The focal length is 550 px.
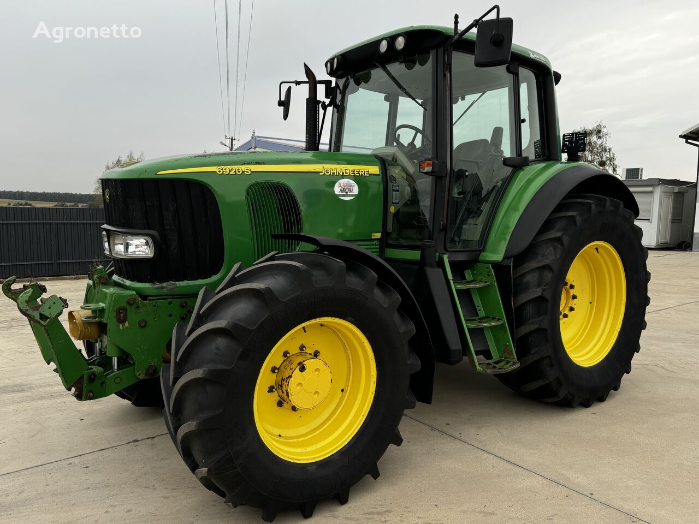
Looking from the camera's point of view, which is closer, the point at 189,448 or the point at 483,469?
the point at 189,448

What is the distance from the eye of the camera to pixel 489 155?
12.9 ft

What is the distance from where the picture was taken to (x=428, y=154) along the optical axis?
368 cm

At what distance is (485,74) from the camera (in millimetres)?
3867

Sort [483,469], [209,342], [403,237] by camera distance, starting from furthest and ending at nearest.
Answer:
[403,237]
[483,469]
[209,342]

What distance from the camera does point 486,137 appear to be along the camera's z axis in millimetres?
3932

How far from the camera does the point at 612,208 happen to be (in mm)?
4137

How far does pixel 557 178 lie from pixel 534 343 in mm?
1200

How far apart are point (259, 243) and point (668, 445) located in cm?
278

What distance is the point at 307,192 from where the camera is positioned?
10.9ft

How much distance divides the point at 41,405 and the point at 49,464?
1170mm

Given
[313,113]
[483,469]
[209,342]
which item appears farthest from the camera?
[313,113]

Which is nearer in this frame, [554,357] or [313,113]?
[554,357]

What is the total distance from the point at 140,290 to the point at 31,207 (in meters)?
11.7

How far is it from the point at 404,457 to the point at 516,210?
5.84 ft

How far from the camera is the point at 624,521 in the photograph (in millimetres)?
2549

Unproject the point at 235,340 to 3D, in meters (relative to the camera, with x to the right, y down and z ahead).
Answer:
(-0.50, 0.34, 2.40)

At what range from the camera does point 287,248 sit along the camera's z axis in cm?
333

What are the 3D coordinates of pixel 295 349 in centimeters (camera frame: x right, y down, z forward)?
(-27, 43, 274)

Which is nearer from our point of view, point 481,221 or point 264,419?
point 264,419

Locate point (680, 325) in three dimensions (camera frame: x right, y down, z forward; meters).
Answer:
(4.18, 0.80, 6.97)

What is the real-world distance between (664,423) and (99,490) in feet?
11.6

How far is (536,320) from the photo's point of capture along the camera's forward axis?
12.0 feet
